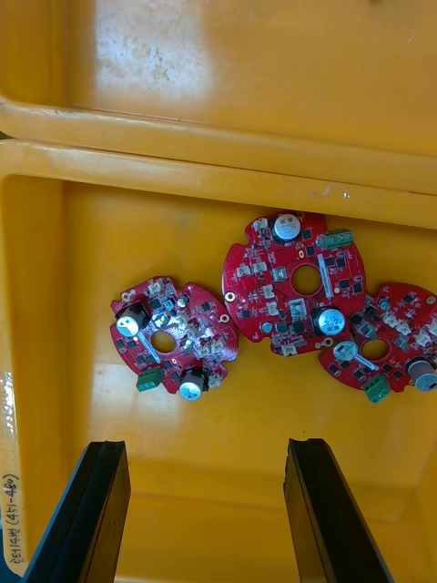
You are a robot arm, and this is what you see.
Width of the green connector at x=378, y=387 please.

about 18mm

